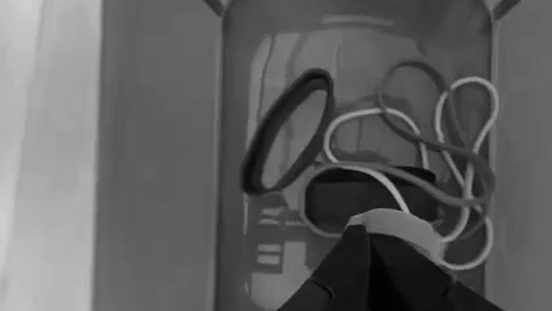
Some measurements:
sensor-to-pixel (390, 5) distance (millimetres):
182
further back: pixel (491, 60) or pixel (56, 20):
pixel (56, 20)
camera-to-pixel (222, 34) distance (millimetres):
194
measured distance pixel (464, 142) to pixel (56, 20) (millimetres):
194
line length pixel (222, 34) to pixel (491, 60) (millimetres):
119
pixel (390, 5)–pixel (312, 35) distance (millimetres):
36
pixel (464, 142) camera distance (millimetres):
170
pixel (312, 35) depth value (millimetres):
187
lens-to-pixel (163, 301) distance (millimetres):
194
